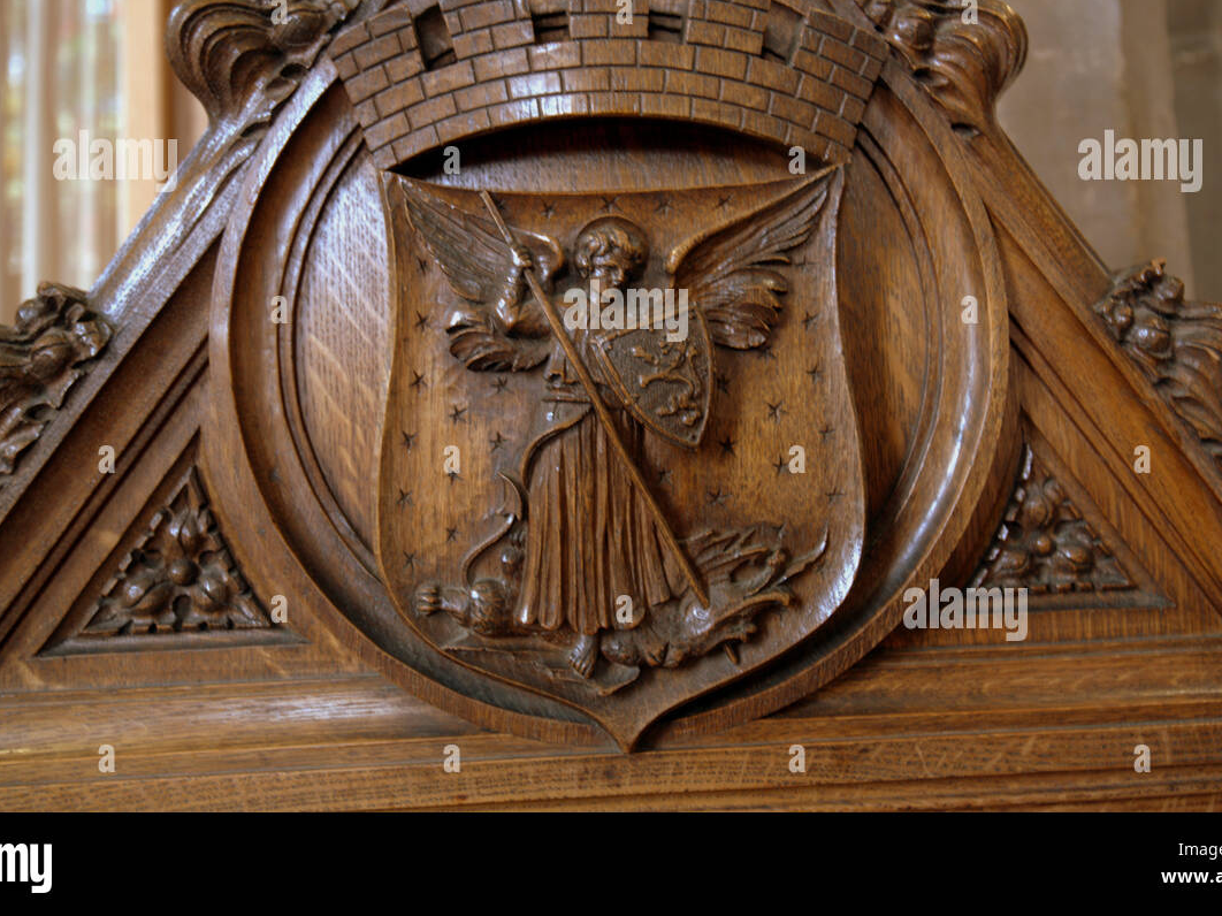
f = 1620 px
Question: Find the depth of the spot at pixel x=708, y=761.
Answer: ~842 millimetres

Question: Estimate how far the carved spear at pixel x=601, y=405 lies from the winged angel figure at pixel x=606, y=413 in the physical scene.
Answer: ~6 millimetres

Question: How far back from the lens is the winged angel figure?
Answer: ~835 millimetres

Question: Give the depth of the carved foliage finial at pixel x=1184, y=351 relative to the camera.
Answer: ~872 millimetres

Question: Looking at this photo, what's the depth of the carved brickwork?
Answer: ~848 millimetres

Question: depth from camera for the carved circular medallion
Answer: ~838 millimetres

